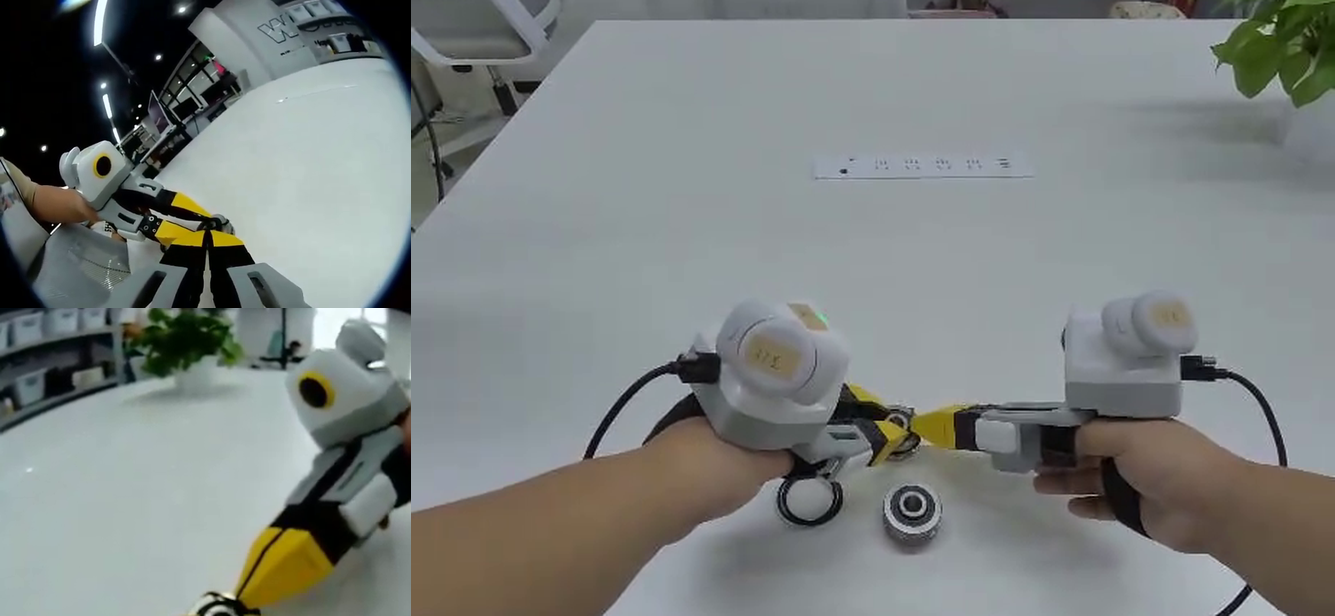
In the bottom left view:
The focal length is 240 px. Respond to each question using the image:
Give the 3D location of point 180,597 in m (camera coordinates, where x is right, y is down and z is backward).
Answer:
(-0.018, 0.089, -0.145)

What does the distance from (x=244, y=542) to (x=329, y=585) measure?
0.08 metres

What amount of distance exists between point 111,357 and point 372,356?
297.9cm

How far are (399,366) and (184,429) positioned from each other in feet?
16.53

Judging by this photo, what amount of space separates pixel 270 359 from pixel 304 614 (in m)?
1.93

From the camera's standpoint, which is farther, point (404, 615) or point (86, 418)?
point (86, 418)

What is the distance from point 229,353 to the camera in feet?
2.27

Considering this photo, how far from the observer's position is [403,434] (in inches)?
4.18

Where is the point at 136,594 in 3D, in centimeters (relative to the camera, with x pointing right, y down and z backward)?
(-4.9, 9.0, -14.6)

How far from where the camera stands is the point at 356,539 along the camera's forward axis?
0.314 feet

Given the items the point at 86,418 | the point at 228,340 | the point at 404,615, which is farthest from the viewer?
the point at 228,340

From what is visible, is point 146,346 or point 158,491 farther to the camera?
point 146,346

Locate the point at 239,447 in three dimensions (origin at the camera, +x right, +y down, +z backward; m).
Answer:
(0.051, -0.023, -0.362)

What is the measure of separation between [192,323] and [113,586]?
27.38 inches

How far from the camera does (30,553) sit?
180 millimetres

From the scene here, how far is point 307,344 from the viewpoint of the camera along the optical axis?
4145 mm

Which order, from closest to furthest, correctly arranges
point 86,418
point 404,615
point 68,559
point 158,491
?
point 404,615, point 68,559, point 158,491, point 86,418

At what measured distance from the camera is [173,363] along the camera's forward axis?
0.70 meters

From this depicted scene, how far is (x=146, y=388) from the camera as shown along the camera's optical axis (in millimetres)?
975

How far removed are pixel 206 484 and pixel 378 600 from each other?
0.21m

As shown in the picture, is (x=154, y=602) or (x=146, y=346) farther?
(x=146, y=346)

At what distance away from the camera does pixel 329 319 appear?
3.71 metres

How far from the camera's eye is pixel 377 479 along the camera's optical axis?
9.5 cm
